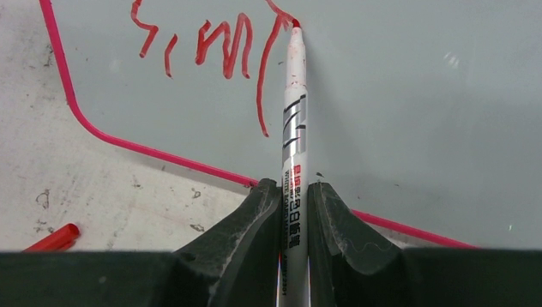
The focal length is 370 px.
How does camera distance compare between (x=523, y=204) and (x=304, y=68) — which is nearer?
(x=304, y=68)

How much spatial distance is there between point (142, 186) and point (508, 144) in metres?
0.23

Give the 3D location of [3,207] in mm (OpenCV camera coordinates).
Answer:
(-197, 39, 291)

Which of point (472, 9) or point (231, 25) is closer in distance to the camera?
point (472, 9)

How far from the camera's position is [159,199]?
0.27 meters

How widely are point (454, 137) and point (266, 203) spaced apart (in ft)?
0.34

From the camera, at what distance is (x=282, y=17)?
0.525 ft

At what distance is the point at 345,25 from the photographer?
15.3 centimetres

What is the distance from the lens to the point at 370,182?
19.8cm

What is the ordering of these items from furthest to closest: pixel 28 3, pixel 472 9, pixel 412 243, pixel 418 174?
1. pixel 28 3
2. pixel 412 243
3. pixel 418 174
4. pixel 472 9

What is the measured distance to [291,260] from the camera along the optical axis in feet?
0.40

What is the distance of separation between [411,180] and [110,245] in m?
0.21

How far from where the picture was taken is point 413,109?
0.542 feet

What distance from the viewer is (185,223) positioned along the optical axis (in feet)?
0.86

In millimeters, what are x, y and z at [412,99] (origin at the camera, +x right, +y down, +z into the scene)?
(64, -24, 163)

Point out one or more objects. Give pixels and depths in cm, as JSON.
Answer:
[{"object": "white marker", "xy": [293, 126], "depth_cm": 14.2}, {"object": "cap", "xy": [53, 238], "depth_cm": 26.7}]

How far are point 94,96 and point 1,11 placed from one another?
0.20m

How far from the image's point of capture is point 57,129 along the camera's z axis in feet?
0.99
